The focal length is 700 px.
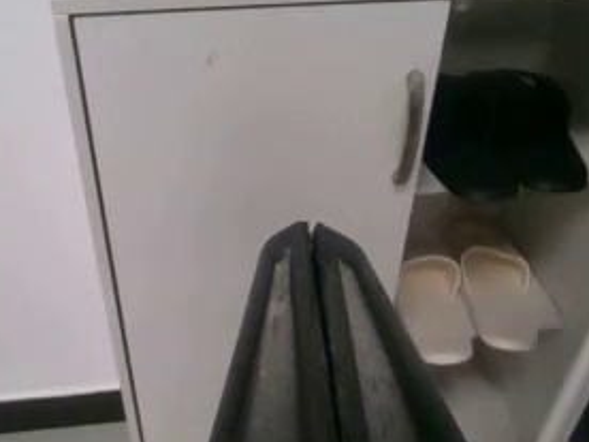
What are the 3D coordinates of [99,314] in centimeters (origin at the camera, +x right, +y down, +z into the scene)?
(-28.3, 13.5, 98.7)

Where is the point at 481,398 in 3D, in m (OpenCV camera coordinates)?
(0.275, 0.262, 1.031)

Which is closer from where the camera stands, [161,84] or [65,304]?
[161,84]

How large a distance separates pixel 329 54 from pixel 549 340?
55.3 cm

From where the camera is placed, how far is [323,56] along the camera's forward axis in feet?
1.609

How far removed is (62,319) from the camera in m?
0.974

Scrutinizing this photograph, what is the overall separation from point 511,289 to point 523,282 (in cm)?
1.9

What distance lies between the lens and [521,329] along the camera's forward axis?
82.0 centimetres

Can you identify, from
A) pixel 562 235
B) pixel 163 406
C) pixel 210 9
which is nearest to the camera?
pixel 210 9

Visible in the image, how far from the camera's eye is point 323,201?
1.857 feet

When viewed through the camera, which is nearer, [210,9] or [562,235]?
[210,9]

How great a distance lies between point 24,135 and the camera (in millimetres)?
799

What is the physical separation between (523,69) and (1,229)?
67.7cm

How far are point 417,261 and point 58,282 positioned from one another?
47.9 cm

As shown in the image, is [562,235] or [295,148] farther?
[562,235]

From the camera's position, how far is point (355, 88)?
511mm

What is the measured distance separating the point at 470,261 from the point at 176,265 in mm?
448

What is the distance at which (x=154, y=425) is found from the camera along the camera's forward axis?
0.687 meters

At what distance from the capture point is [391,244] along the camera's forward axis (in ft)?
1.992

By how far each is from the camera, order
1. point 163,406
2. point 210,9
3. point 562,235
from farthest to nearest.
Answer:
point 562,235 > point 163,406 > point 210,9

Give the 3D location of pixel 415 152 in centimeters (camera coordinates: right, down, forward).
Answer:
(9.1, -5.1, 54.5)

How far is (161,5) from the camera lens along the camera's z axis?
44.0cm
